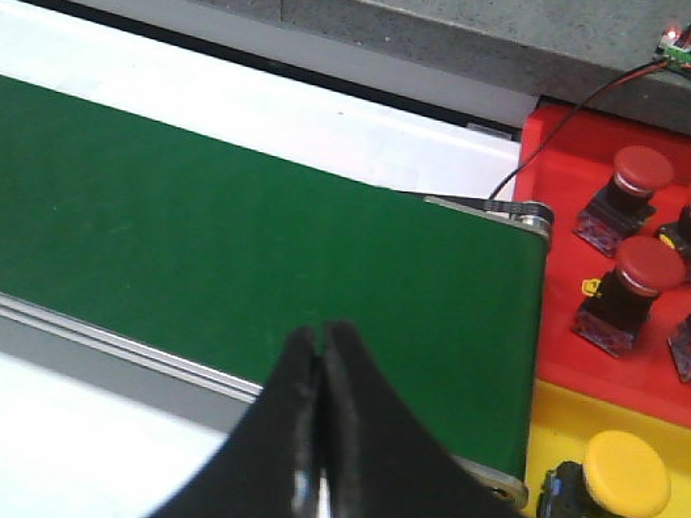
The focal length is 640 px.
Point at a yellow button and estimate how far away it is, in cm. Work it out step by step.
Position in the image: (627, 478)
Edge pixels: (585, 474), (668, 474)
Apparent size = 668 − 585 = 83 px
True size ≈ 3.6 cm
Depth = focal length × true size / apparent size = 640 × 3.6 / 83 = 27.8 cm
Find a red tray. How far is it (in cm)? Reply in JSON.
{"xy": [565, 175], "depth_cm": 52.0}
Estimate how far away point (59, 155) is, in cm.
39.5
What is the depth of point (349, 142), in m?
0.527
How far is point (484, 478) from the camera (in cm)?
28.7
